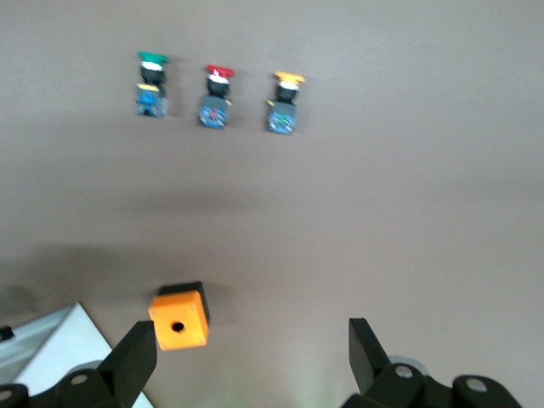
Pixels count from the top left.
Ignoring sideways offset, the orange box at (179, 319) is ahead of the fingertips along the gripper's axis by 32.2 cm.
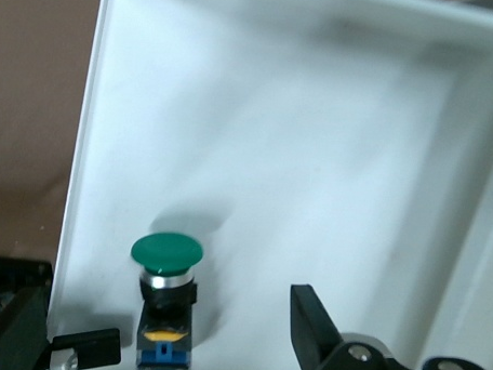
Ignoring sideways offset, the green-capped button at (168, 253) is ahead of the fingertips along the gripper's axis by 6.0 cm.
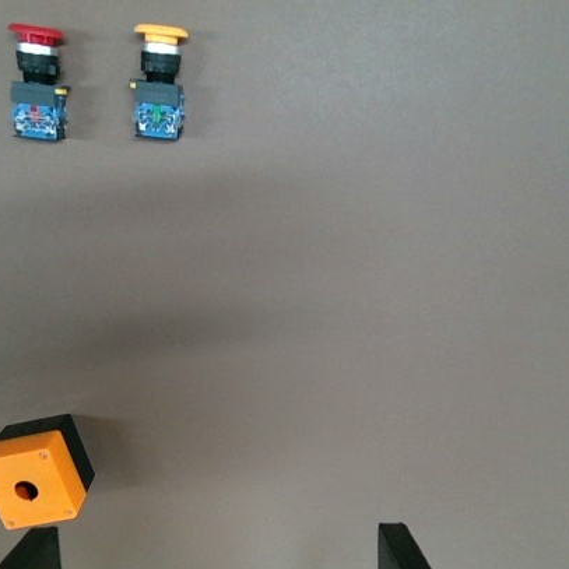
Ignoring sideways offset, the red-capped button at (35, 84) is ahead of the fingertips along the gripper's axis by 26.3 cm.
